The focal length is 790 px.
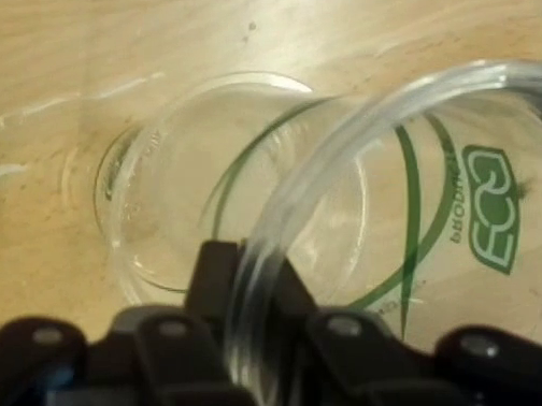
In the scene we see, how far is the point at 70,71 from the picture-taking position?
33.3 centimetres

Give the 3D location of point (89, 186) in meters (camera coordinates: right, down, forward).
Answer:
(-0.080, -0.008, 0.345)

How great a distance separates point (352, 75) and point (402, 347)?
0.29 metres

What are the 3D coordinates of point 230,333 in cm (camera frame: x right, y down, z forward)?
(-0.8, 2.5, 15.0)

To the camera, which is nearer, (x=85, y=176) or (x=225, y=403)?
(x=225, y=403)

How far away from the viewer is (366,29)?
405mm

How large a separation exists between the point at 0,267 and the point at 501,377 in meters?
0.26

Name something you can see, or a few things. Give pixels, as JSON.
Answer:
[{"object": "standing cup", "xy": [139, 189]}, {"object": "held cups", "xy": [479, 231]}]

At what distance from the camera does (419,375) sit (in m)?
0.12

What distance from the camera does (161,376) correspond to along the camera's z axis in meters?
0.11

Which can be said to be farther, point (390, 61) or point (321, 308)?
point (390, 61)

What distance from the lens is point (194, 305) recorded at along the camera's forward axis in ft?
0.46

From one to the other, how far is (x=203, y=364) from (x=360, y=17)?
0.31 m

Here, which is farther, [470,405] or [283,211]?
[283,211]

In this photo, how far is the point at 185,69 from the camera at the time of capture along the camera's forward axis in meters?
0.36

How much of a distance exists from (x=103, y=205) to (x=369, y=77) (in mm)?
148

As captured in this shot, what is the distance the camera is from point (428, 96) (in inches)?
6.38

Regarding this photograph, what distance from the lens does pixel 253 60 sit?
377mm
